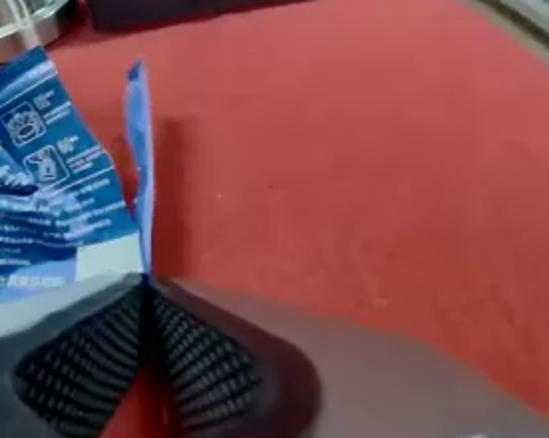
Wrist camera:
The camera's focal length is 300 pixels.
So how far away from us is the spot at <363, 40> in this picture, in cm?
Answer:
roughly 22.2 centimetres
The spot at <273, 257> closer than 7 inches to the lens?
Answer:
yes
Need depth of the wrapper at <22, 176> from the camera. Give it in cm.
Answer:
roughly 9.7 centimetres
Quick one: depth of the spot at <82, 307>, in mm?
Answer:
roughly 79 millimetres
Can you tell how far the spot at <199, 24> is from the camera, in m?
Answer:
roughly 0.211 metres
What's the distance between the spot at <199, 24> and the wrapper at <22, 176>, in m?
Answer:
roughly 0.193 metres
